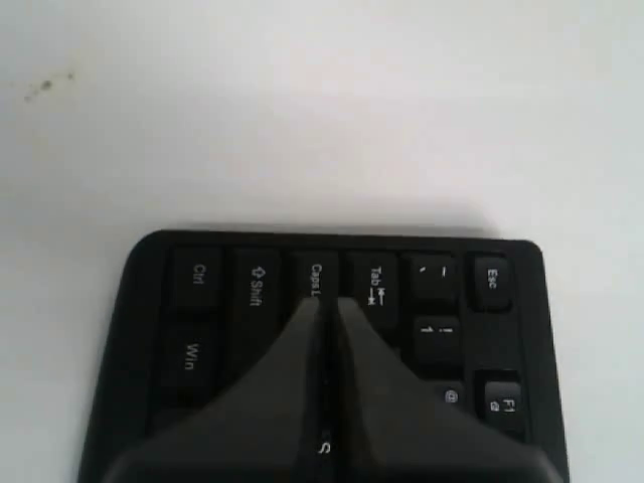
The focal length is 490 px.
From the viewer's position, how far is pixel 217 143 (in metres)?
0.193

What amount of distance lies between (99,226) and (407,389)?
0.142 meters

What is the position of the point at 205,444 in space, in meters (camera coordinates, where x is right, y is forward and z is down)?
(-0.013, 0.057, 0.025)

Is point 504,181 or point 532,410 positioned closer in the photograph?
point 532,410

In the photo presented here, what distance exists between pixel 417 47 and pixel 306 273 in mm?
114

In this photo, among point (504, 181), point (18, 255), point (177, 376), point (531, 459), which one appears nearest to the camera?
point (531, 459)

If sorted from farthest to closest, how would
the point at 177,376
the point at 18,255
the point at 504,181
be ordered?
the point at 504,181 > the point at 18,255 > the point at 177,376

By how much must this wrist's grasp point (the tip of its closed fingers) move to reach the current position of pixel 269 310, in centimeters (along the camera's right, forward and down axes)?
(-1.8, 3.6, -0.6)

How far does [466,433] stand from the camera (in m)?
0.061

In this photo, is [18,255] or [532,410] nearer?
[532,410]

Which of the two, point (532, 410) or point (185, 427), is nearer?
point (185, 427)

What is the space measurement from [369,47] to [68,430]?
18.0 centimetres

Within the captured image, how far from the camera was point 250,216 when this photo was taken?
0.185 meters

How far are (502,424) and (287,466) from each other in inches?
4.70

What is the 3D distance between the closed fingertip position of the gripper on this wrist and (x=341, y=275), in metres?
0.045

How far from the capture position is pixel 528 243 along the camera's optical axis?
17.1 cm

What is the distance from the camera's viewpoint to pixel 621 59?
21.7 centimetres

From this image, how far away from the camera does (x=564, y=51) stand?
217 mm

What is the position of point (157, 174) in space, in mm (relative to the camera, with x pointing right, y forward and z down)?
(-62, 187, -18)

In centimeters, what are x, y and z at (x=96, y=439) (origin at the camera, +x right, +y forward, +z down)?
(-6.7, 14.8, 6.5)

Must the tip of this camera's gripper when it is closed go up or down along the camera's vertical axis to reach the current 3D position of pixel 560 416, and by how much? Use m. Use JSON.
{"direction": "down", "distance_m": 0.026}

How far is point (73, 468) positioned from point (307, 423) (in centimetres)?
12.9

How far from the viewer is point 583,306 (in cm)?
18.2

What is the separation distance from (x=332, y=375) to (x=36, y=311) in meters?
0.120

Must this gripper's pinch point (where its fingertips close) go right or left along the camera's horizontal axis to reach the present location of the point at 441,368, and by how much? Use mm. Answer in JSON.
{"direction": "right", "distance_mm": 35}

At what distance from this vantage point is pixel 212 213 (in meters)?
0.184

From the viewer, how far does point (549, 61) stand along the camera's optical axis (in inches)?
8.45
